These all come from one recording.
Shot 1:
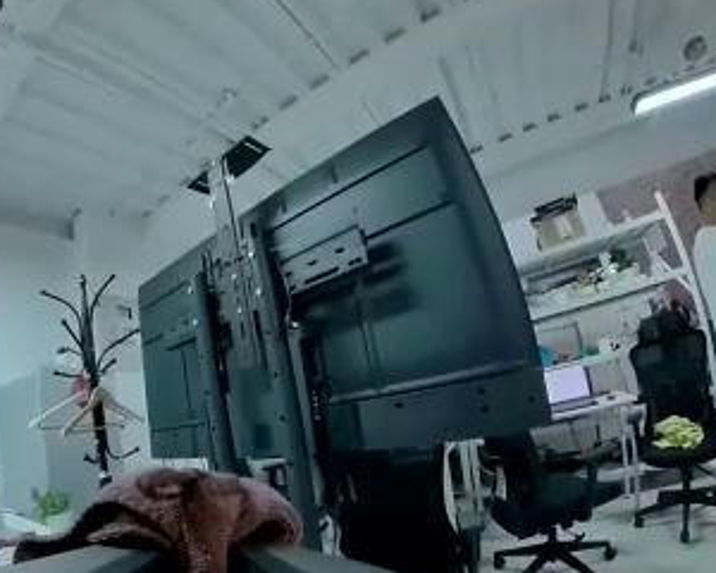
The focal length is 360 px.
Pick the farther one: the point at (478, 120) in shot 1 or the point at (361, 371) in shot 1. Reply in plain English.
Between the point at (361, 371) in shot 1 and the point at (478, 120) in shot 1, the one that lies farther from the camera is the point at (478, 120) in shot 1.
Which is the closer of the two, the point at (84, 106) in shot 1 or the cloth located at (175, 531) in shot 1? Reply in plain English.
Of the point at (84, 106) in shot 1 and the cloth located at (175, 531) in shot 1, the one in front from the camera's view is the cloth located at (175, 531) in shot 1.
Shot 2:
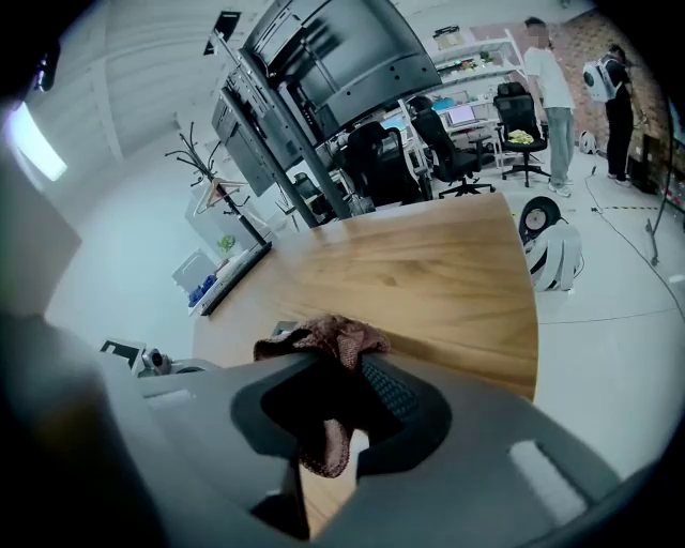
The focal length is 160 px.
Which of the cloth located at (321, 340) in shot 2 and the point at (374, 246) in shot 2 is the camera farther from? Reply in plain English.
Given the cloth located at (321, 340) in shot 2 and the point at (374, 246) in shot 2, the farther one from the lens is the point at (374, 246) in shot 2.
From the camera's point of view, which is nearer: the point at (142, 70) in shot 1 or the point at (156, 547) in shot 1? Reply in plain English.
For the point at (142, 70) in shot 1 versus the point at (156, 547) in shot 1, closer to the camera is the point at (156, 547) in shot 1.
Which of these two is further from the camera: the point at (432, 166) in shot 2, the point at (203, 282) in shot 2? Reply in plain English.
Out of the point at (432, 166) in shot 2 and the point at (203, 282) in shot 2, the one further from the camera is the point at (432, 166) in shot 2.
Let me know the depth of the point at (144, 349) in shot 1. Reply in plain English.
Judging by eye, the point at (144, 349) in shot 1 is 114.3cm from the camera.
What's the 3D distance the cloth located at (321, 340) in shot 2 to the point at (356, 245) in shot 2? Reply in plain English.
distance from the cloth located at (321, 340) in shot 2 to the point at (356, 245) in shot 2 is roughly 24.4cm
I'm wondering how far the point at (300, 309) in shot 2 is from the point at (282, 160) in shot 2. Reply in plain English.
The 3D distance between the point at (282, 160) in shot 2 and the point at (300, 309) in shot 2 comes to 74.8cm.
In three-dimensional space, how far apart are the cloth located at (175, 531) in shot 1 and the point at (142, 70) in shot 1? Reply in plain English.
The distance of the cloth located at (175, 531) in shot 1 from the point at (142, 70) in shot 1 is about 220.0cm.
